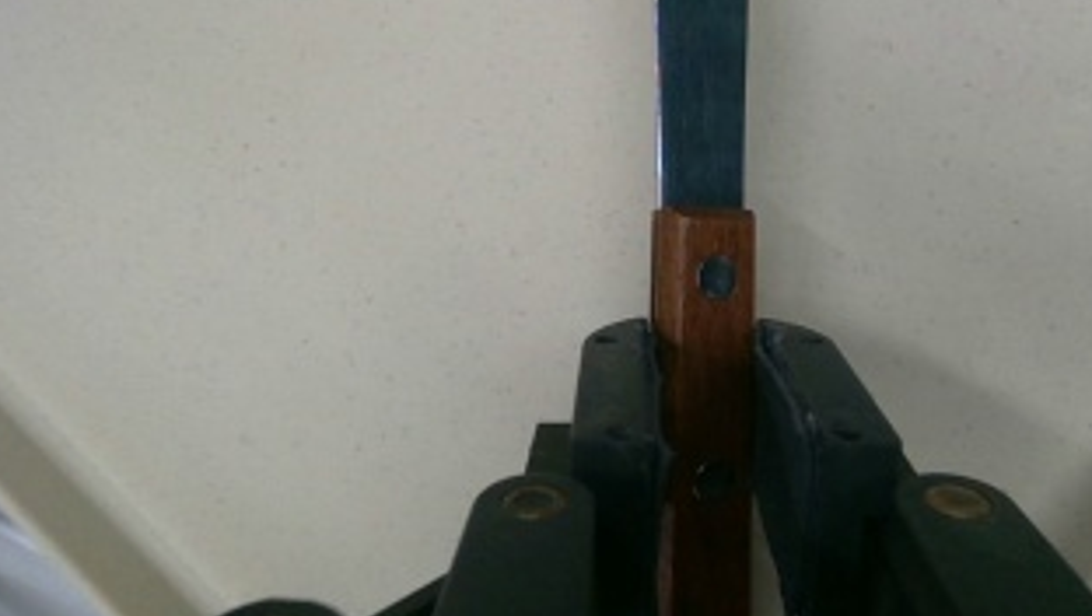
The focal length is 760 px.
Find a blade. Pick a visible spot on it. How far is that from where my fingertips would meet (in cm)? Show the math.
Where the fingertips would meet: at (698, 397), depth: about 11.2 cm
Blade: at (719, 5), depth: about 9.1 cm
Ahead = object depth - fingertip depth = 9.1 - 11.2 = -2.1 cm
Right of the fingertips: about 0.1 cm
Down from the fingertips: about -4.8 cm
Distance = sqrt(ahead^2 + right^2 + down^2) = sqrt((-2.1)^2 + 0.1^2 + (-4.8)^2) = 5.2 cm
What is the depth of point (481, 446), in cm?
13.0
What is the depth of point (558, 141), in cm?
12.8
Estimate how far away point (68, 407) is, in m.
0.151
